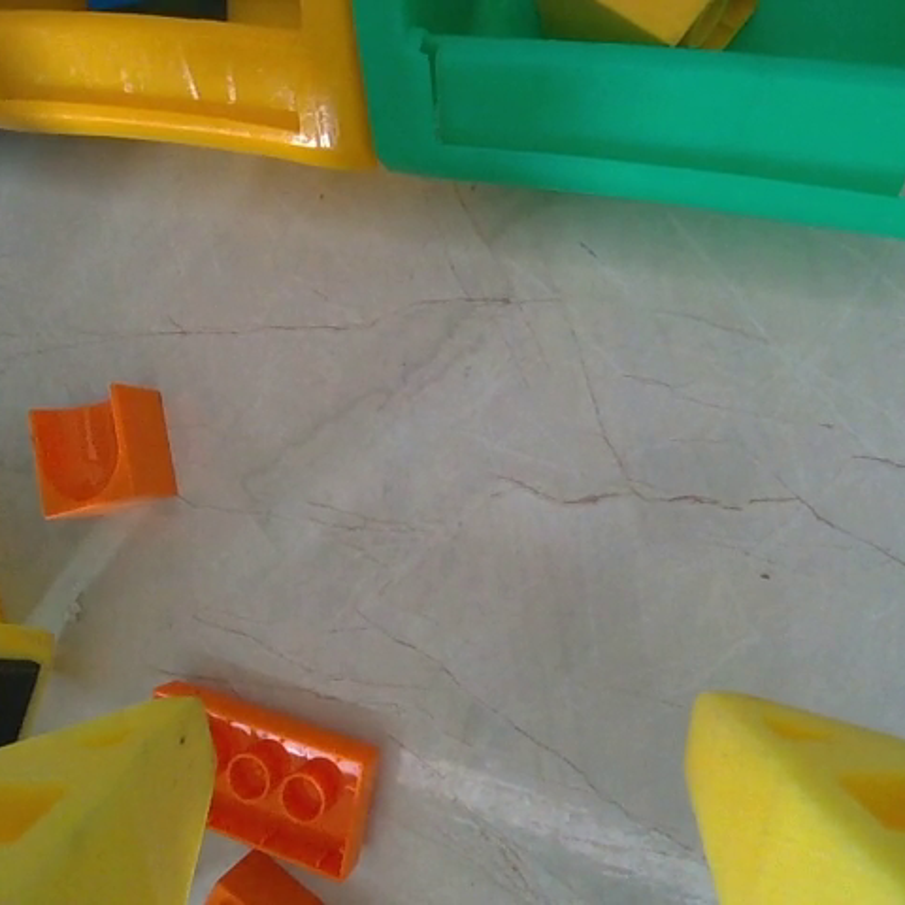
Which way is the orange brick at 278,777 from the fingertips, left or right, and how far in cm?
left 4.2 cm

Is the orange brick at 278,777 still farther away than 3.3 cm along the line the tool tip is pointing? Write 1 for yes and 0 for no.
1

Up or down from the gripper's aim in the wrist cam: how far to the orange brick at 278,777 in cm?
down 8.6 cm

